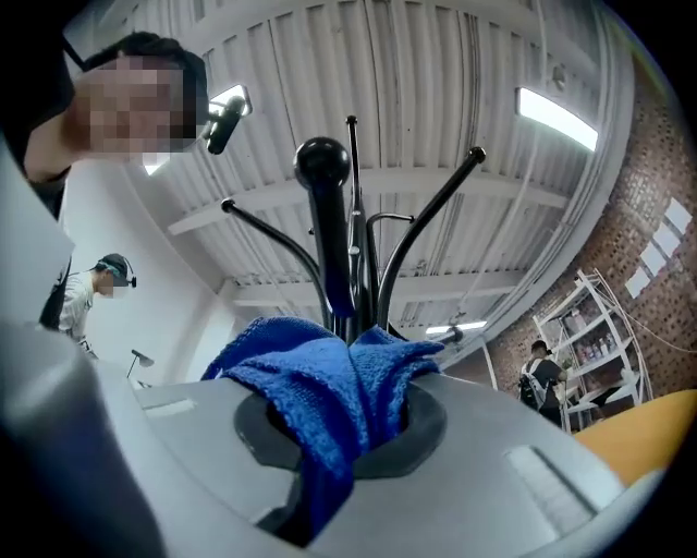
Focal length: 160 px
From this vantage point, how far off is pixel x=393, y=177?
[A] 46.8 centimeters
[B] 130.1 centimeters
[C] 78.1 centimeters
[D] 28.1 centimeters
B
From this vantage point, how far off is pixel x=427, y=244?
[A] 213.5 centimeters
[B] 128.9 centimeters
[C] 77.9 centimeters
A
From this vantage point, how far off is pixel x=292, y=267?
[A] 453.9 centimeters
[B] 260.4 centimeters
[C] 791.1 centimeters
B
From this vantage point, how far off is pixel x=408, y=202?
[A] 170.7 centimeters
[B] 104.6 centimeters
A
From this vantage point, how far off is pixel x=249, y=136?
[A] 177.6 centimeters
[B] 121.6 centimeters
B
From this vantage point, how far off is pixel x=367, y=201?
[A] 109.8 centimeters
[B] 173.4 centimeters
B
